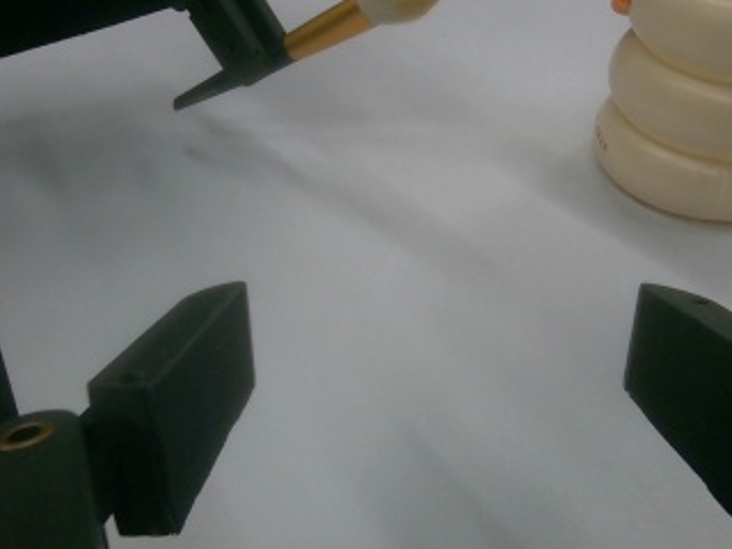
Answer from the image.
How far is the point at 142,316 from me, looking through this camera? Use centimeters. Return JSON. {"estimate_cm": 22.6}
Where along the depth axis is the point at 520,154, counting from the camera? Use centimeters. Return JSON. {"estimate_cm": 27.1}
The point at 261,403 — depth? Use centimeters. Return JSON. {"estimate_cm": 19.1}
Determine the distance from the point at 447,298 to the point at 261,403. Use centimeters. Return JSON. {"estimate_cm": 8.7}
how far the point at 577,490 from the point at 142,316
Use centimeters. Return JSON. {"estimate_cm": 18.8}
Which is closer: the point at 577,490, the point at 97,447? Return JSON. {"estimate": "point at 97,447"}
